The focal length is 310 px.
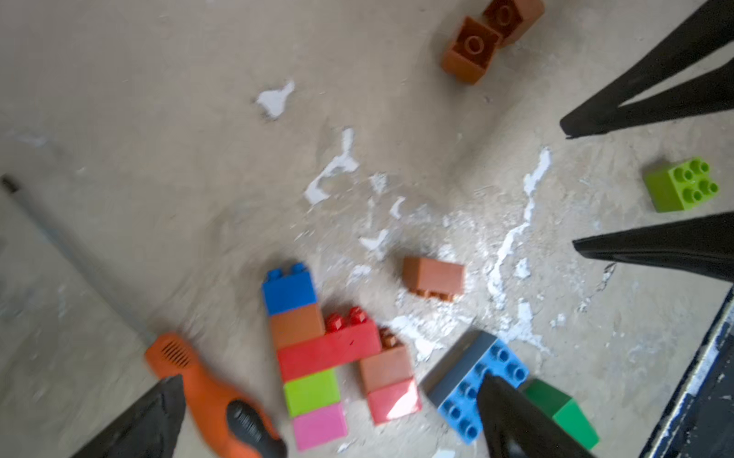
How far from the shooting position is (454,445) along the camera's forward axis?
236 millimetres

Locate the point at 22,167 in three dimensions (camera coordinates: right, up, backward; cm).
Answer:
(-23.7, 3.9, -18.7)

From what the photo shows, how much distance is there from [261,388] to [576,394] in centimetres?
23.6

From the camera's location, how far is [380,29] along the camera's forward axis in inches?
9.68

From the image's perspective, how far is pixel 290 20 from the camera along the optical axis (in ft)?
0.760

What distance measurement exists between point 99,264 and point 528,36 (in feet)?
1.214

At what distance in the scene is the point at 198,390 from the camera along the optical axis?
0.181m

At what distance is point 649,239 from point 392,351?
13.3cm

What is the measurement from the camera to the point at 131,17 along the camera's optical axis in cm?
20.8

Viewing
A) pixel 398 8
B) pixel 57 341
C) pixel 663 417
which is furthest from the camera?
pixel 663 417

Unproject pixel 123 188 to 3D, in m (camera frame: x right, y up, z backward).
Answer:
(-0.171, 0.027, -0.200)

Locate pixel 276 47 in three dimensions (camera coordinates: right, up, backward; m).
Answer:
(-0.070, 0.131, -0.228)

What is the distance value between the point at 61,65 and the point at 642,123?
35.9 cm

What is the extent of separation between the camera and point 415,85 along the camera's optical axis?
0.814 ft

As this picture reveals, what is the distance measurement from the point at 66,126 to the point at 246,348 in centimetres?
19.4

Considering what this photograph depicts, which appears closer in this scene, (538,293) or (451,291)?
(451,291)

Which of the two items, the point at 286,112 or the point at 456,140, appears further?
the point at 456,140

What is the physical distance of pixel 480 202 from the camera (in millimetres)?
252

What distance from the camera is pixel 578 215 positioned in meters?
0.269

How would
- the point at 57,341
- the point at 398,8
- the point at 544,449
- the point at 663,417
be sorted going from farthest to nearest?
the point at 663,417, the point at 398,8, the point at 57,341, the point at 544,449

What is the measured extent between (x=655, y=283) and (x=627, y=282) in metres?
0.025

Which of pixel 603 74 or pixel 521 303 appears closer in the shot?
pixel 521 303

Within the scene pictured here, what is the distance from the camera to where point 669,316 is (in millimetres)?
279
